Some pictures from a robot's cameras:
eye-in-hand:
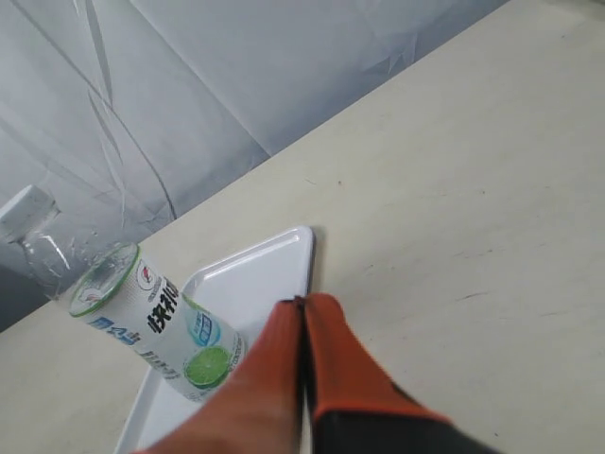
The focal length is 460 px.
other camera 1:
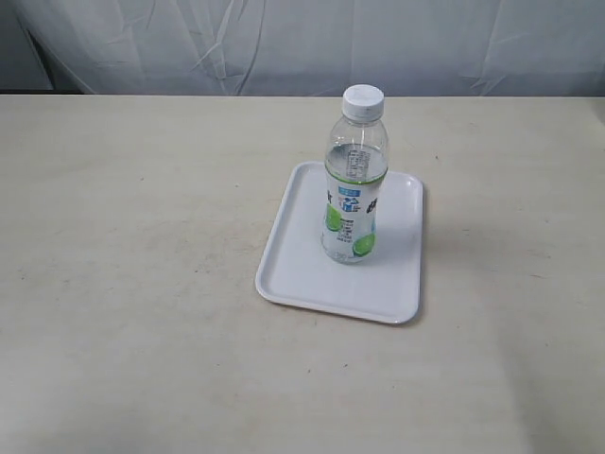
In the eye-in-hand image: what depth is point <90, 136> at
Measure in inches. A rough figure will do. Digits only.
32
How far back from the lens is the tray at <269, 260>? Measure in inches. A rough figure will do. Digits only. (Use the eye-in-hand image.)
20
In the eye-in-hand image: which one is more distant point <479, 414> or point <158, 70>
point <158, 70>
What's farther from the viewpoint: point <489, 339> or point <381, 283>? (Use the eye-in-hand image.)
point <381, 283>
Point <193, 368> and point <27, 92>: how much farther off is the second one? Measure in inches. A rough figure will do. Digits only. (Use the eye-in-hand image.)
15
